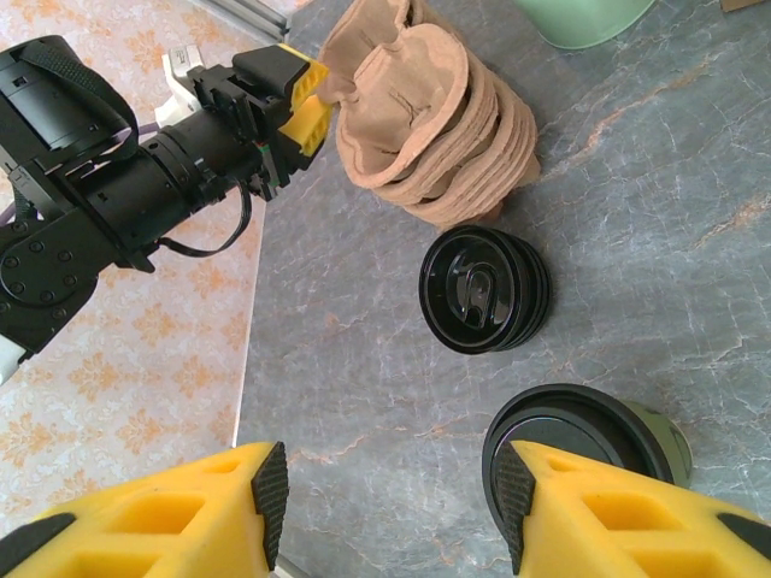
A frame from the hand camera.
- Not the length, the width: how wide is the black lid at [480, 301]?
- 0.088m
